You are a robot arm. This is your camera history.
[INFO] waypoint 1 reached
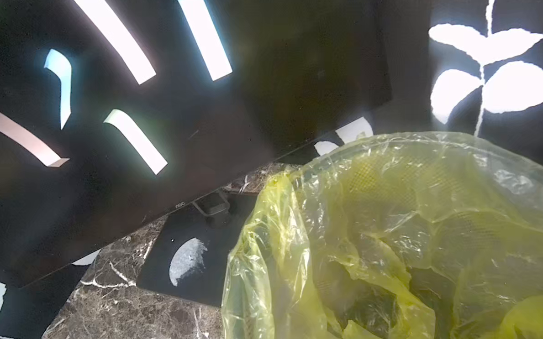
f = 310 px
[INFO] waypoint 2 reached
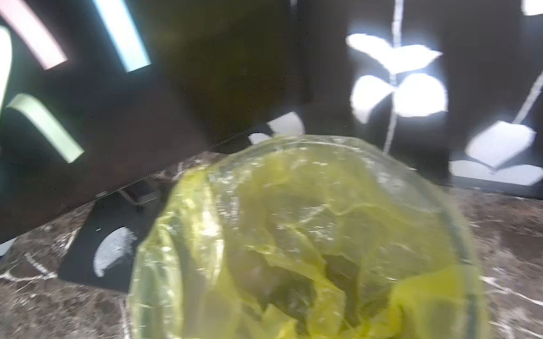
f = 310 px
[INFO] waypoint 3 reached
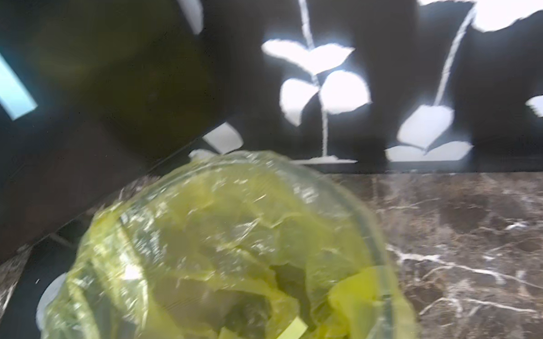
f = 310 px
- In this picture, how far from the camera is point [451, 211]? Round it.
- around 48 cm
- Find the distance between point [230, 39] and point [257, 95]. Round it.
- around 9 cm
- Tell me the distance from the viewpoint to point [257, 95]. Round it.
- around 51 cm
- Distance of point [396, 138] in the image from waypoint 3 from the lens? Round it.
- around 54 cm
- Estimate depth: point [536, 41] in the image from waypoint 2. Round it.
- around 36 cm
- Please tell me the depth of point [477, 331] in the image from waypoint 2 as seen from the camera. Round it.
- around 17 cm
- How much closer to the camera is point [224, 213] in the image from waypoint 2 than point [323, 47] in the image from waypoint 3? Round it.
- 15 cm
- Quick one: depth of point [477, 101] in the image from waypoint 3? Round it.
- around 45 cm
